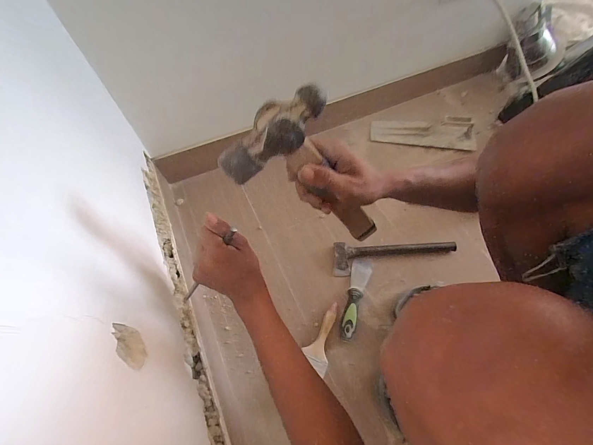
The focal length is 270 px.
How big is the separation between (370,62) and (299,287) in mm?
601

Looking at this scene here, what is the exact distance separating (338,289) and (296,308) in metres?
0.100

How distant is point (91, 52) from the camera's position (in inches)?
16.97

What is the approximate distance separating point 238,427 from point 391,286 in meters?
0.399

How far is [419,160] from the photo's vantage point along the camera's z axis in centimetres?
78.7

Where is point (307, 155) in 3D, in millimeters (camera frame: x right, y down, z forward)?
(12, -68, 271)

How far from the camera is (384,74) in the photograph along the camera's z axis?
788mm

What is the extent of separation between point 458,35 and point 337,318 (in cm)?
86.6

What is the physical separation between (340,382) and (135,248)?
1.399 ft

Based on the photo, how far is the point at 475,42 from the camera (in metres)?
0.839

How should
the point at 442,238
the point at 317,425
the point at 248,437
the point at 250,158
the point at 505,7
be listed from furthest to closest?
the point at 505,7 > the point at 442,238 > the point at 248,437 > the point at 317,425 > the point at 250,158

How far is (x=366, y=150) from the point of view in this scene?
792mm

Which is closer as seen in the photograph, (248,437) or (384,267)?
(248,437)

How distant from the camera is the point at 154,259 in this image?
1.289 ft

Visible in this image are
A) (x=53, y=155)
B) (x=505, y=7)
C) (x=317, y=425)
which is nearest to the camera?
(x=317, y=425)

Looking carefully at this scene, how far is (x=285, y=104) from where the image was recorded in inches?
8.94

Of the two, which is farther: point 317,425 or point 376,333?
point 376,333

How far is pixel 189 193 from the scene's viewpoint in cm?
71.3

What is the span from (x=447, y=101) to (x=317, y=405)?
99.4 cm

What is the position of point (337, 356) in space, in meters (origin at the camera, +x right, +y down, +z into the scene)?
(0.081, 0.262, 0.530)

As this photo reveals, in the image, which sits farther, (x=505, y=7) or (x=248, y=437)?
(x=505, y=7)

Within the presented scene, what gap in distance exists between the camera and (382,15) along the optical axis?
1.874 ft

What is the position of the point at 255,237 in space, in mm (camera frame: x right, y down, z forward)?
(-100, 36, 661)
